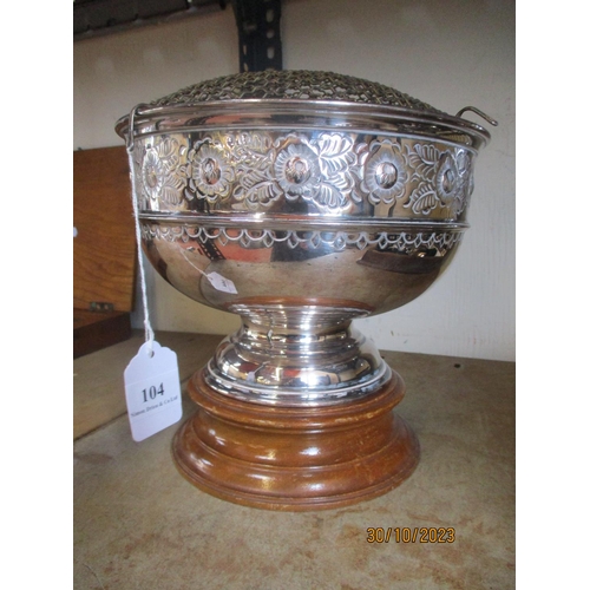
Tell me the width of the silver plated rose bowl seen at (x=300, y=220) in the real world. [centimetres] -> That'd be about 17 centimetres.
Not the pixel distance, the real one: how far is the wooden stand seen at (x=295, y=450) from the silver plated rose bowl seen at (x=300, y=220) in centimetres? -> approx 12 centimetres
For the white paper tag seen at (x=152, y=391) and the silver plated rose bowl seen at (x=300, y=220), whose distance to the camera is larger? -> The more distant is the white paper tag.
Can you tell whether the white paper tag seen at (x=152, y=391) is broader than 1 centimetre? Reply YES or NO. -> YES.
